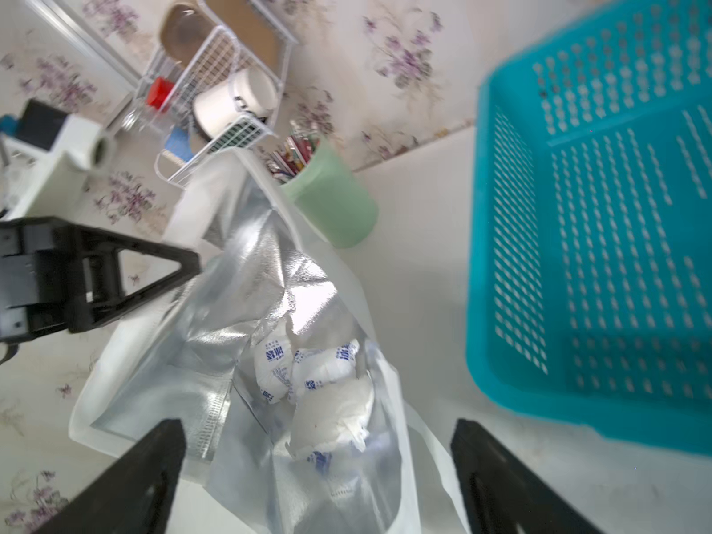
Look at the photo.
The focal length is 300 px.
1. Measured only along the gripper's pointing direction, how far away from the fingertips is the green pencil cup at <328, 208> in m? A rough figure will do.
0.39
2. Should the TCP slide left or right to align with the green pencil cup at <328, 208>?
right
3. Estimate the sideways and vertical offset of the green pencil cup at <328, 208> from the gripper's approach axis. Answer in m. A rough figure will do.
0.02 to the right, 0.05 down
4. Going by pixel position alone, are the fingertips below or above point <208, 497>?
above
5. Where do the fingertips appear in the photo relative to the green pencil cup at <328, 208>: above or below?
below
